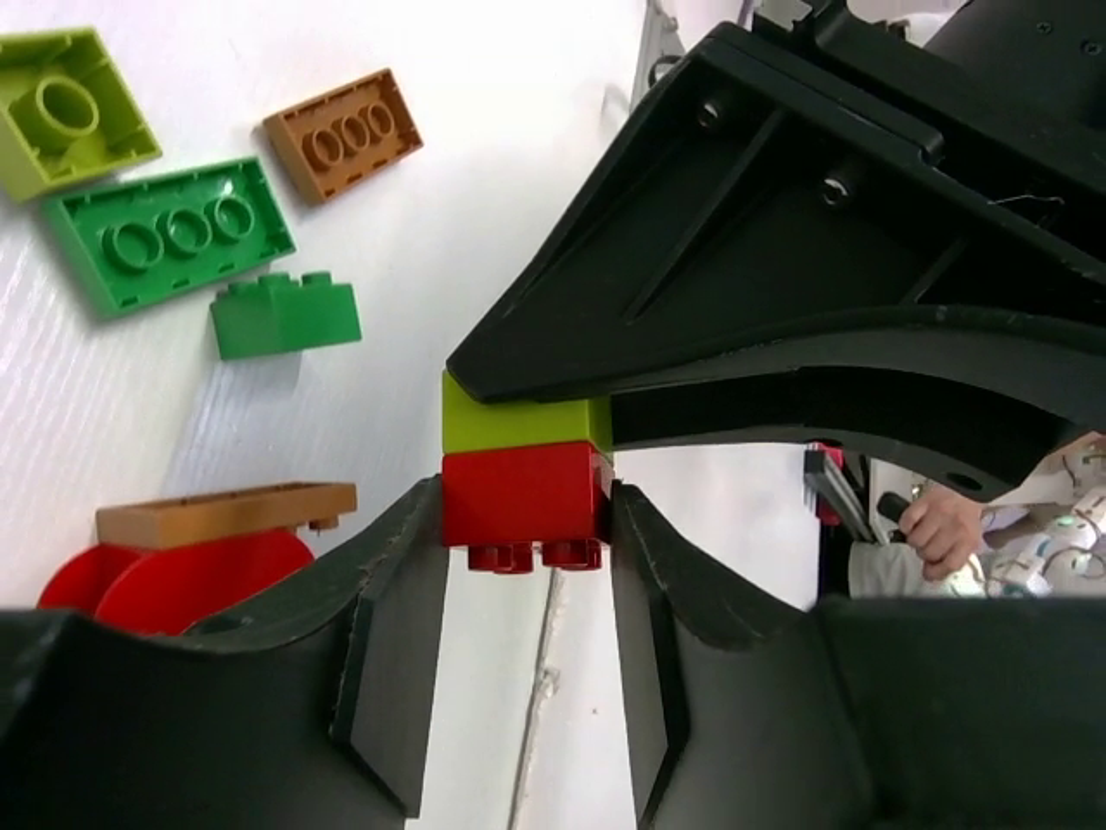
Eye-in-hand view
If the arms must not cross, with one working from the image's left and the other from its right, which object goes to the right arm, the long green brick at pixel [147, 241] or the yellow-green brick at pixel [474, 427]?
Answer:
the yellow-green brick
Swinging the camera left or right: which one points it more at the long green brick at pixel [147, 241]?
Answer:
left
